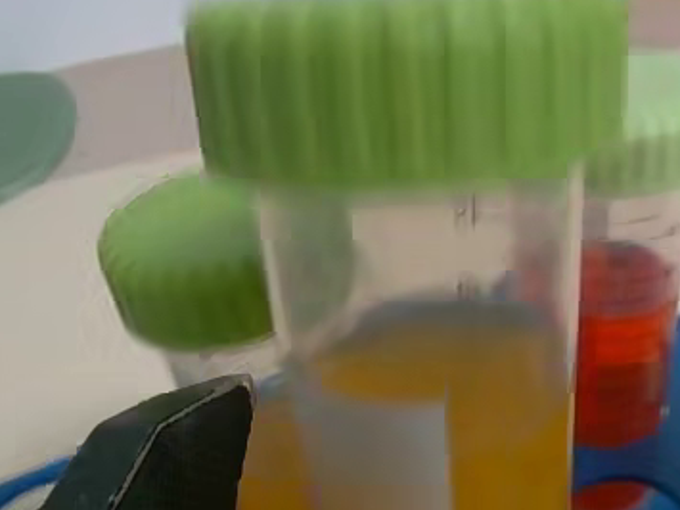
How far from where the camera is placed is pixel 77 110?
1.597ft

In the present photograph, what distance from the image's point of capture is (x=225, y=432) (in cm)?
9.4

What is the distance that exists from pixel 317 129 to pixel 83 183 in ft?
1.186

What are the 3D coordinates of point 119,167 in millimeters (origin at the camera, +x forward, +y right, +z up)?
(411, -111, 43)

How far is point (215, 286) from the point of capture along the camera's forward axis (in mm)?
93

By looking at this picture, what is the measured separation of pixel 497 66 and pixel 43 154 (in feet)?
1.383

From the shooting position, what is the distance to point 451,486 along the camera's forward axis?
0.075m

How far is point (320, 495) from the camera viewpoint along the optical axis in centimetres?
8.1

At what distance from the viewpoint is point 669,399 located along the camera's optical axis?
0.157 meters

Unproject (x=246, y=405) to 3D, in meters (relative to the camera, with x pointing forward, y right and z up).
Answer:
(0.101, -0.012, -0.020)

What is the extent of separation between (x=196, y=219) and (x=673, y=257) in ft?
0.262

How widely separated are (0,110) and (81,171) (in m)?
0.120

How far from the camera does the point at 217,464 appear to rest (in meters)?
0.091

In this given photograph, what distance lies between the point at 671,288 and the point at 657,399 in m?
0.029

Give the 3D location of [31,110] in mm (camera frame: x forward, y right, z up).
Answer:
(493, -183, 85)

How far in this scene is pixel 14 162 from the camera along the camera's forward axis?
0.432 metres

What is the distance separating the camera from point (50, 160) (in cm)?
42.9
